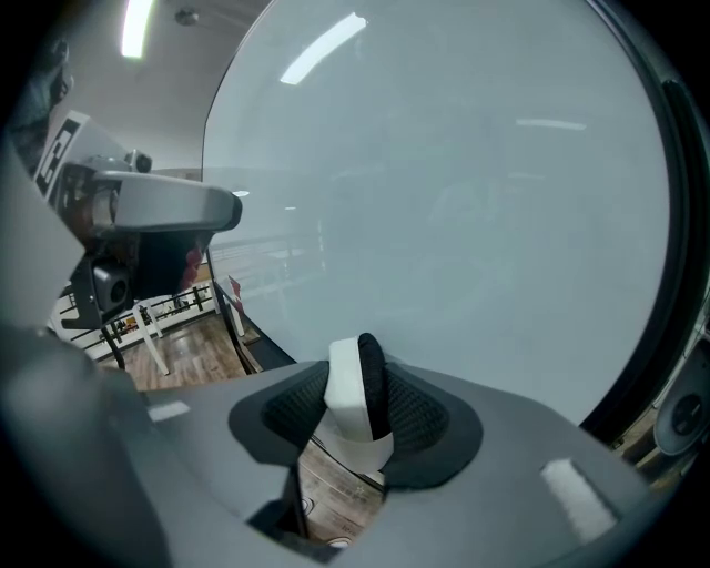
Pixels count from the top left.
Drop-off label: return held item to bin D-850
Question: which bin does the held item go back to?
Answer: Bin D-850

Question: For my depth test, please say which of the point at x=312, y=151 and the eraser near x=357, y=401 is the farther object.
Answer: the point at x=312, y=151

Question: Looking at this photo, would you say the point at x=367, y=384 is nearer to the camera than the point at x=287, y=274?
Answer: yes

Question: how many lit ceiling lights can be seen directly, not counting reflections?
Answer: One lit ceiling light is directly visible.

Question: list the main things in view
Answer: A big shiny whiteboard, grey gripper jaws holding a white and black block, a grey and black mechanical part on the left, a ceiling light and a wood-look floor.

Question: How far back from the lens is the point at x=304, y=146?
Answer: 13.3 cm

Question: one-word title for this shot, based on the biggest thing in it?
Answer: Whiteboard

